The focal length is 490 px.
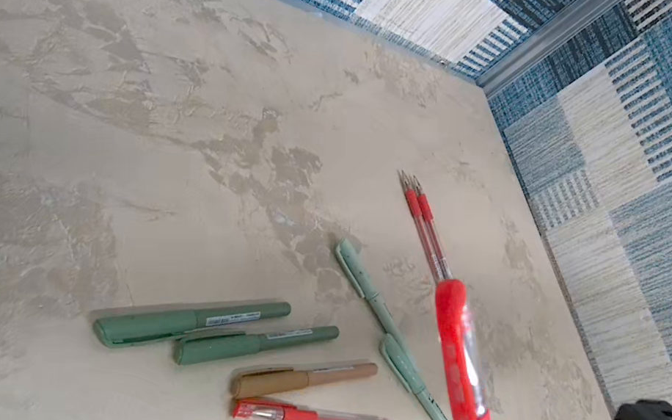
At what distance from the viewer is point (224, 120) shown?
1.445 feet

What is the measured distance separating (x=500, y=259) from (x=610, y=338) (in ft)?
0.924

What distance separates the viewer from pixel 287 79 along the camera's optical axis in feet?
1.716

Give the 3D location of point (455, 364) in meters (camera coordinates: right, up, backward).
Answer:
(0.030, -0.036, -0.118)

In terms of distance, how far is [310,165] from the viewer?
1.603ft

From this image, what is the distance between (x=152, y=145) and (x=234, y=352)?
0.504 ft

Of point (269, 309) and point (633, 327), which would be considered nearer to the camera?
point (269, 309)

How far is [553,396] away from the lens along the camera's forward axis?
614mm

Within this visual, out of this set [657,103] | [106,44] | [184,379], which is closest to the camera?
[184,379]

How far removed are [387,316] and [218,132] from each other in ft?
0.682

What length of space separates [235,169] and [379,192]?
179mm

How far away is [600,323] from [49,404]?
791 millimetres

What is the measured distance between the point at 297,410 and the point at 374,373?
0.293 ft

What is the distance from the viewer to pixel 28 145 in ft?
1.065

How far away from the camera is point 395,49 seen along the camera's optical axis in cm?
71.5

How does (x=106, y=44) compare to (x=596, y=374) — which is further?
(x=596, y=374)

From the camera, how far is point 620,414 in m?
0.193

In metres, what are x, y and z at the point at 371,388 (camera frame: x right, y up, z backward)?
(0.031, -0.146, -0.412)

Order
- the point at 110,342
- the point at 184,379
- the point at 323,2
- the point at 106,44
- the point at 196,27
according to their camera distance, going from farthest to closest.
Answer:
the point at 323,2, the point at 196,27, the point at 106,44, the point at 184,379, the point at 110,342

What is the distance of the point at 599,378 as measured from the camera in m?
0.750

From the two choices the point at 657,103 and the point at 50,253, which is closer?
the point at 50,253

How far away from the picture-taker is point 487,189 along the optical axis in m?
0.734

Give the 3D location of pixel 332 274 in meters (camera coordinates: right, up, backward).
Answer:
(-0.002, -0.056, -0.441)
